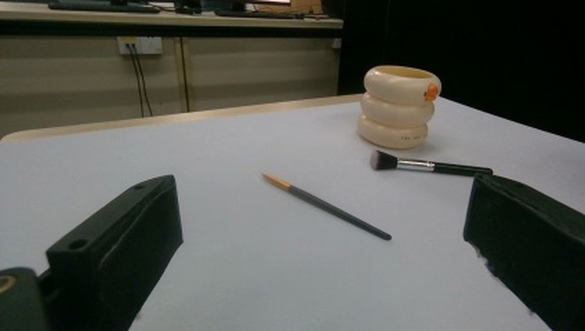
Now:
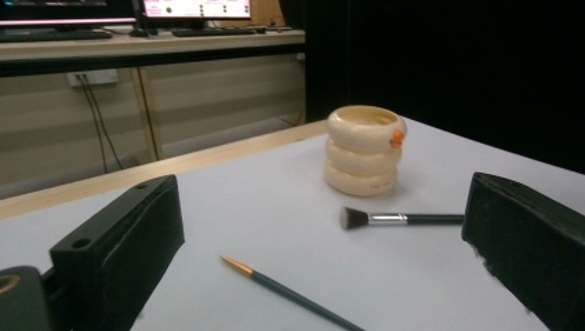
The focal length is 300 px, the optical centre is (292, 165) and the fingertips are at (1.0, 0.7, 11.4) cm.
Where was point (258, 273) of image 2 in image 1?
[294, 187]
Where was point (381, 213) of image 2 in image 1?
[410, 159]
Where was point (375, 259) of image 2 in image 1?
[402, 193]
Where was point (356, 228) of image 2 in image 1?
[385, 170]
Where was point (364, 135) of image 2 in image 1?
[400, 87]
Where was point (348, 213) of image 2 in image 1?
[379, 154]
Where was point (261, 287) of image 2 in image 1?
[297, 200]
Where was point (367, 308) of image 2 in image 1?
[392, 223]
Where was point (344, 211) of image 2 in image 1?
[375, 153]
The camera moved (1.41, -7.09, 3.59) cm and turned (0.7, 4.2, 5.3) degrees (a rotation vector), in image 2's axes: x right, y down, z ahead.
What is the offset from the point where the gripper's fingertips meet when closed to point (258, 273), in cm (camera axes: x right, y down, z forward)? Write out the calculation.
In image 1: (294, 187)
Lens distortion: small
Without the rotation = (294, 187) rotated by (-0.7, -4.2, -5.3) degrees = (274, 191)
Disparity in y = 191 - 273 = -82 px
Pixels from centre = 191 - 165 = 26 px
Depth = (focal length · move down - pixels from centre · move ahead) / disparity = (300 · (-7.09) - 26 · 3.59) / (-82) = (-2127 - 93.34) / (-82) = -2220.34 / (-82) = 27.1 cm
Right of the camera = (x - centre x) · depth / focal length = (258 - 292) · 27.1 / 300 = -3.1 cm
Down from the camera = (y - centre y) · depth / focal length = (273 - 165) · 27.1 / 300 = 9.8 cm
Offset = (right, down, depth) - fingertips = (-3.1, 9.8, 27.1) - (1.0, 0.7, 11.4) = (-4.1, 9.1, 15.7) cm
Between the fingers? no
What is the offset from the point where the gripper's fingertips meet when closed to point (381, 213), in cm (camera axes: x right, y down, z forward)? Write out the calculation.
In image 1: (410, 159)
Lens distortion: small
Without the rotation = (410, 159) rotated by (-0.7, -4.2, -5.3) degrees = (384, 153)
Disparity in y = 153 - 213 = -60 px
Pixels from centre = 153 - 165 = -12 px
Depth = (focal length · move down - pixels from centre · move ahead) / disparity = (300 · (-7.09) - (-12) · 3.59) / (-60) = (-2127 - (-43.08)) / (-60) = -2083.92 / (-60) = 34.7 cm
Right of the camera = (x - centre x) · depth / focal length = (381 - 292) · 34.7 / 300 = 10.3 cm
Down from the camera = (y - centre y) · depth / focal length = (213 - 165) · 34.7 / 300 = 5.6 cm
Offset = (right, down, depth) - fingertips = (10.3, 5.6, 34.7) - (1.0, 0.7, 11.4) = (9.3, 4.9, 23.3) cm
Between the fingers? no
